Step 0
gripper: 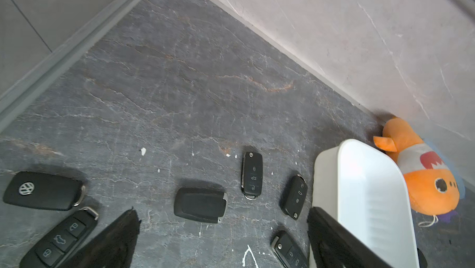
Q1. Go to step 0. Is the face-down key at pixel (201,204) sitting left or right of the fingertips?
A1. Left

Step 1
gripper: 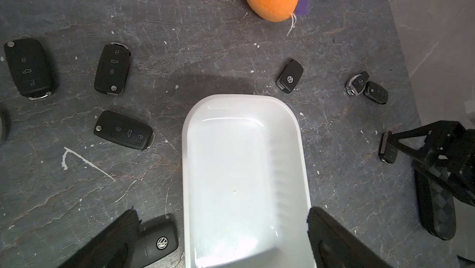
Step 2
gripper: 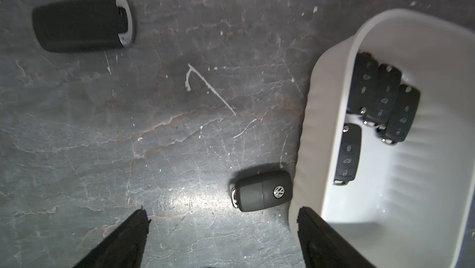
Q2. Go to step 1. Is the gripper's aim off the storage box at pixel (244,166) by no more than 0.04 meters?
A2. No

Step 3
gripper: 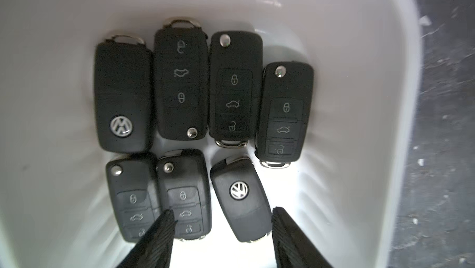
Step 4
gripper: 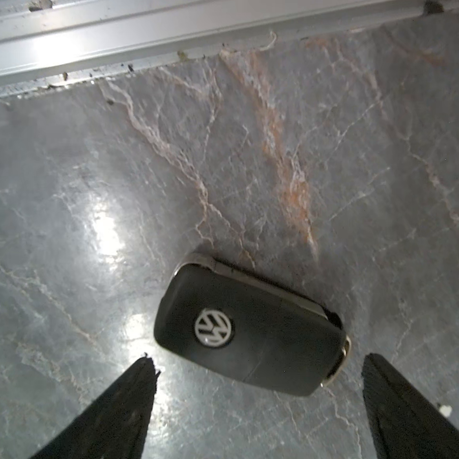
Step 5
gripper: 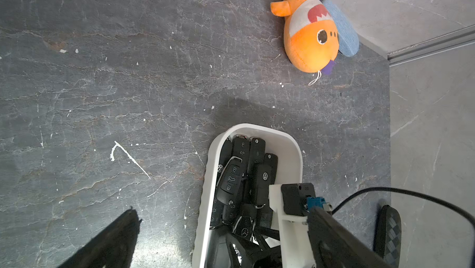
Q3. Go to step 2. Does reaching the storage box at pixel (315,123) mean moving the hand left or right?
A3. Right

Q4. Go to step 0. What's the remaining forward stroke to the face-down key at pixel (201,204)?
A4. 0.105 meters

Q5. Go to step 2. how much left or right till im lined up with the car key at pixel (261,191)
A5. Right: 0.041 meters

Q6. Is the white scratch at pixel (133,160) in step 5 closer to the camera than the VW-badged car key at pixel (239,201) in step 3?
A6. No

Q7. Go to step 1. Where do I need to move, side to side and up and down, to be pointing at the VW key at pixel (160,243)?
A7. Left: 0.076 meters / down: 0.130 meters

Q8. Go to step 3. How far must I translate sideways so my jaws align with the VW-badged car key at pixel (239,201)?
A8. Right: 0.012 meters

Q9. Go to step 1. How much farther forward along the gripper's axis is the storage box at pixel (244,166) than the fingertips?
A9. 0.153 meters

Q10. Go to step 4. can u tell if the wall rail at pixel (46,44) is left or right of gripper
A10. Left

